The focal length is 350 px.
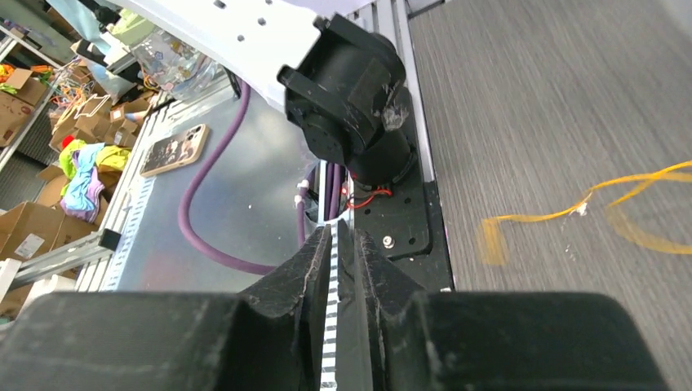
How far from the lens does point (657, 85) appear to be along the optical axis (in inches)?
10.55

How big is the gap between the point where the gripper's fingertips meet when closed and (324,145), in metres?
0.129

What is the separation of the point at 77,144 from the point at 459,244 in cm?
286.6

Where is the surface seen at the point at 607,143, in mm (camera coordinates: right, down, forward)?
(197, -40, 265)

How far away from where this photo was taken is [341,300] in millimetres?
309

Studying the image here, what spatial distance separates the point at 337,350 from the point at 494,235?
15.6cm

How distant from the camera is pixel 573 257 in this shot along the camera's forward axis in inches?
9.46

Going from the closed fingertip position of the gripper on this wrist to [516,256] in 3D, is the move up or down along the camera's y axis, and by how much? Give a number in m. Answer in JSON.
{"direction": "down", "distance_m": 0.027}

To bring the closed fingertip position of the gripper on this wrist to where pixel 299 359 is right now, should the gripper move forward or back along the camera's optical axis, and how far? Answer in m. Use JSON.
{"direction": "back", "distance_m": 0.082}

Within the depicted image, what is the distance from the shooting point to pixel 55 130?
285.0cm

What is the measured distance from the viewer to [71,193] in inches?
84.24

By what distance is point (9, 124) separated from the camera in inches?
108.33

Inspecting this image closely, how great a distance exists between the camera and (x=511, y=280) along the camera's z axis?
9.97 inches

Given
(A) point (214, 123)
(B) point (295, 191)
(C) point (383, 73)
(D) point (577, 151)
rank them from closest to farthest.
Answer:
(C) point (383, 73), (D) point (577, 151), (B) point (295, 191), (A) point (214, 123)

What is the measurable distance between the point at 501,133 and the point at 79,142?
2.857 metres

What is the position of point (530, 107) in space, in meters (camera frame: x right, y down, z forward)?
(0.164, -0.081, 0.314)

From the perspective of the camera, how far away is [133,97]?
115.88 inches

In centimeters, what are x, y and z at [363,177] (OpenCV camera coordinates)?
(1.4, -1.8, 32.4)

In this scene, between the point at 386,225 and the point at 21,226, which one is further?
the point at 21,226

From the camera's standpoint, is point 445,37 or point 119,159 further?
point 119,159

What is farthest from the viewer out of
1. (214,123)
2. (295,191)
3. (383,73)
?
(214,123)

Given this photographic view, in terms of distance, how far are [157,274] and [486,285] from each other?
1.363 ft

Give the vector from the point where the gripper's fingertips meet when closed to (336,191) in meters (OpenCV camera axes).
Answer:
(-0.009, -0.022, 0.233)

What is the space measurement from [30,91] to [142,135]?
322.5 centimetres

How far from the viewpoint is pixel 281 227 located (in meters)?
0.393

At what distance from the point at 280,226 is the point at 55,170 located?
2958 mm

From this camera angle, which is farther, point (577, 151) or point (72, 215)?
point (72, 215)
